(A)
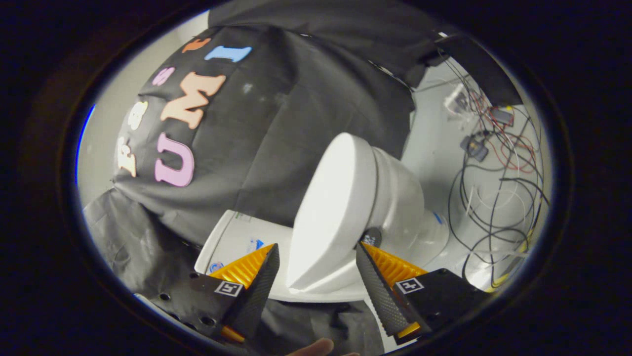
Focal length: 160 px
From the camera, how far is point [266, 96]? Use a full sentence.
Point [266, 96] has a depth from the camera of 65.4 cm.
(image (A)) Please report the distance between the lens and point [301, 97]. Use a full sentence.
Point [301, 97] is at a depth of 69.8 cm.
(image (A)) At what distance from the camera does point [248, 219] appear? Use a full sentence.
Point [248, 219] sits 56.1 cm from the camera.
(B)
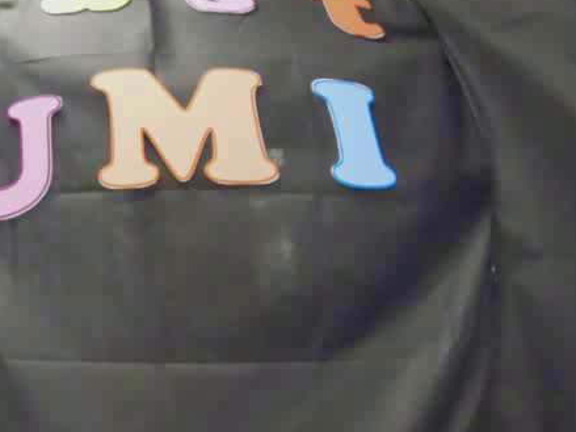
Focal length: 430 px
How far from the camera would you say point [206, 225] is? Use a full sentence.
Point [206, 225] sits 80.1 cm from the camera.
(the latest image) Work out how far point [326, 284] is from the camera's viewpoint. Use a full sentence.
The estimated depth of point [326, 284] from the camera is 84.1 cm.
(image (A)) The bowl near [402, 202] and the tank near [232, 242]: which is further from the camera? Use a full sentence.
Between the bowl near [402, 202] and the tank near [232, 242], the one lying at greater depth is the tank.
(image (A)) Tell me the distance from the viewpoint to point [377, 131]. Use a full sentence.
Measured from the camera, point [377, 131] is 78.2 cm away.
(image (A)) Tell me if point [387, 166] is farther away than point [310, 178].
Nope
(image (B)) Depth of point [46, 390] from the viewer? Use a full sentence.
Point [46, 390] sits 63.2 cm from the camera.
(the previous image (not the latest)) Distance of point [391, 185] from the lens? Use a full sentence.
Along the camera's viewing axis, point [391, 185] is 22.9 cm out.
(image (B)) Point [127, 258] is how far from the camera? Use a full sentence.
The distance from the camera to point [127, 258] is 75.2 cm.
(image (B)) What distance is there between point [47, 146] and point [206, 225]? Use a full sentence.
As the crow flies, point [47, 146] to point [206, 225] is 36.4 cm.
